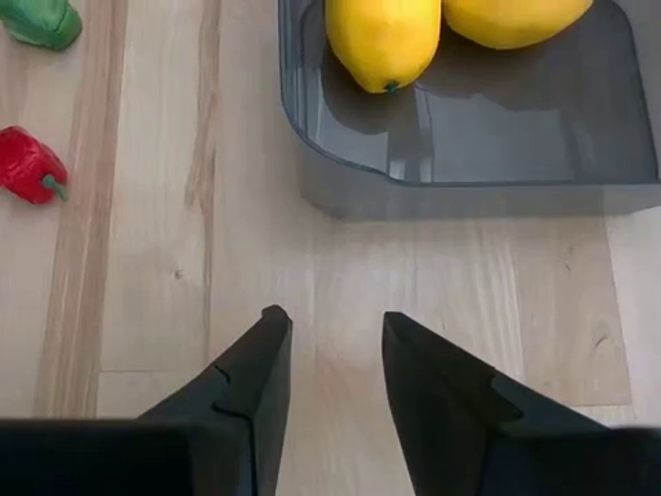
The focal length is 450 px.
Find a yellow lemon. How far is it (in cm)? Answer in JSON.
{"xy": [384, 32], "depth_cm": 17.9}
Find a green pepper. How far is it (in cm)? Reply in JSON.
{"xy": [42, 21], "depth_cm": 20.7}
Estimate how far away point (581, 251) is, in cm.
20.9
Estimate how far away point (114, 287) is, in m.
0.200
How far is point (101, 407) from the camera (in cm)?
18.9
